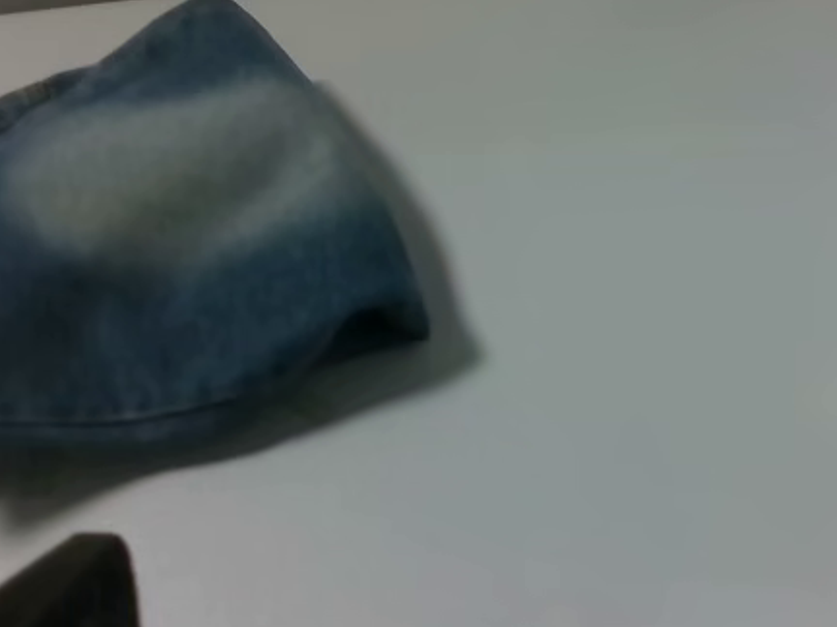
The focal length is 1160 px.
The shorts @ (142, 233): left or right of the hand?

Left

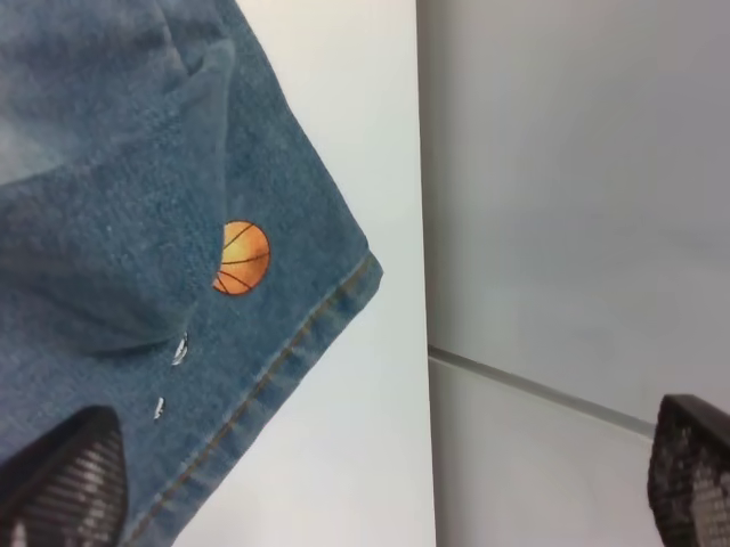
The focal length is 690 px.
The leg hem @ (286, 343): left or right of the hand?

Left

